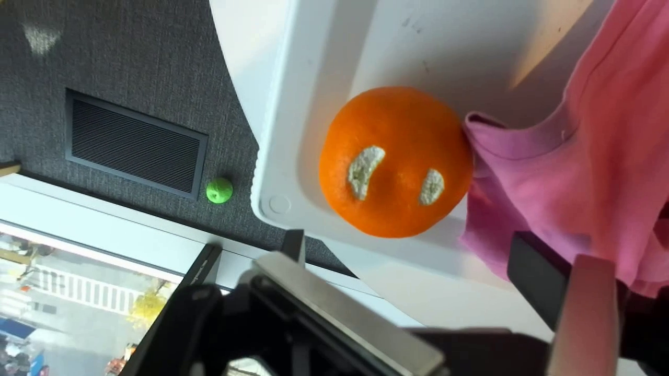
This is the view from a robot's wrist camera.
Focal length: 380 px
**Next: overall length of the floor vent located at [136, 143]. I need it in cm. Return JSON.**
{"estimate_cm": 44.8}

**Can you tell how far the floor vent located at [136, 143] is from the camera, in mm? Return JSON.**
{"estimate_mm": 1217}

